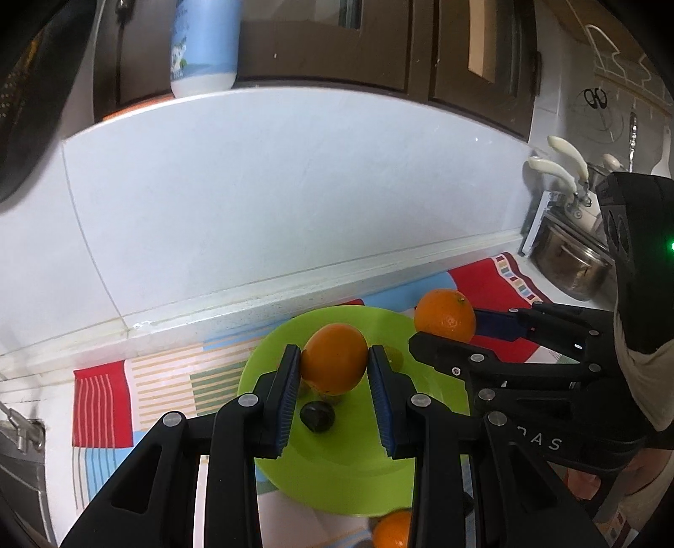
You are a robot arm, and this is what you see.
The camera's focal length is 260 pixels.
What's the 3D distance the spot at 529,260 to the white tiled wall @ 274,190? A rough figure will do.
About 57 cm

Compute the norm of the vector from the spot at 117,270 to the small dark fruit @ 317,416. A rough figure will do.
About 22 cm

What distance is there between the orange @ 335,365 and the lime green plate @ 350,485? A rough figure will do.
About 12 cm

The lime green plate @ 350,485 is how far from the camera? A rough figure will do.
About 15 cm

